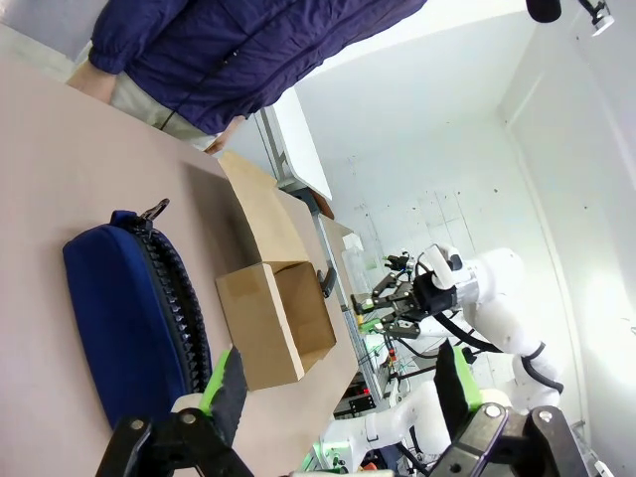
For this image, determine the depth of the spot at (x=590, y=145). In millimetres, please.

1948

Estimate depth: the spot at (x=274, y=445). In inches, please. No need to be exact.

20

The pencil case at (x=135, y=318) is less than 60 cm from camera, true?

yes

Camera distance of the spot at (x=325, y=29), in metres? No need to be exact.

0.57

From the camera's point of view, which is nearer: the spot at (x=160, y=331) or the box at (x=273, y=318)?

spot at (x=160, y=331)

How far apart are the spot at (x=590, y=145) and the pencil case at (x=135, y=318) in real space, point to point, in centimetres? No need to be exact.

276

